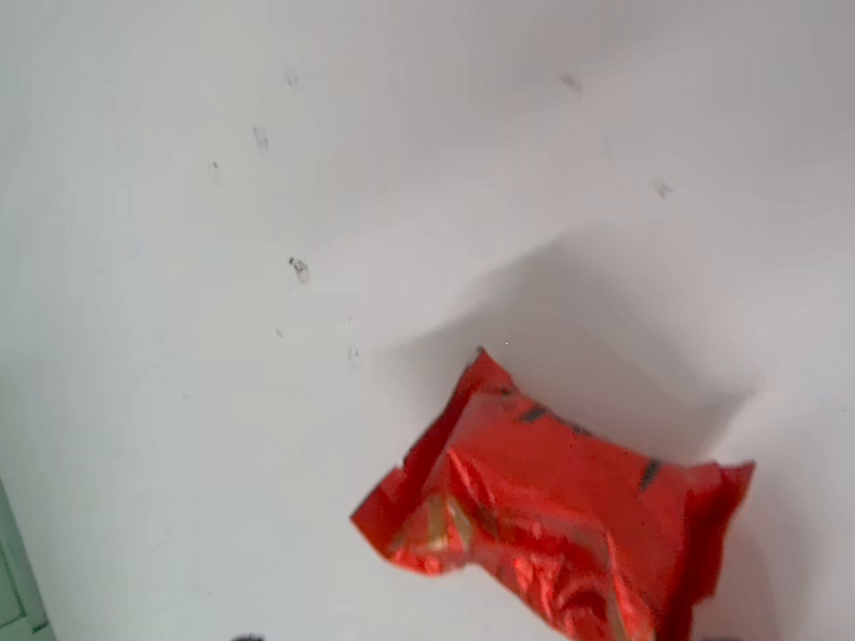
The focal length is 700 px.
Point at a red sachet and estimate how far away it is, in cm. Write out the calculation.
Location: (594, 528)
Opposite edges: (423, 433), (712, 590)
Size in pixels = sqrt((712 - 423)^2 + (590 - 433)^2) = 329 px
True size ≈ 6.8 cm
Distance from the camera = focal length * true size / size in pixels = 700 * 6.8 / 329 = 14.5 cm
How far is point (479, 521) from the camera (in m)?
0.15
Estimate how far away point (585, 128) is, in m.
0.18
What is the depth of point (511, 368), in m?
0.18
